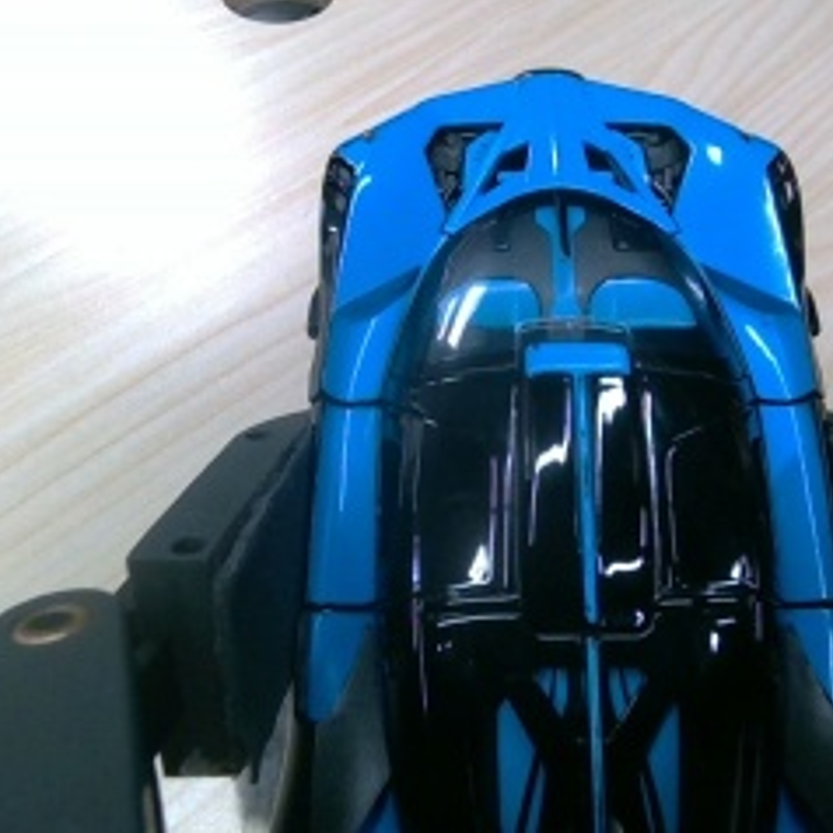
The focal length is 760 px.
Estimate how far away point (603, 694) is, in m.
0.072
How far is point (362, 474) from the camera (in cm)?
8.3
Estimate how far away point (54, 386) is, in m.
0.223
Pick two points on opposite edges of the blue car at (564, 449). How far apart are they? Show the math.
True size ≈ 5.4 cm
Endpoints: (320, 449), (820, 449)
Size in pixels = 820 - 320 = 500 px
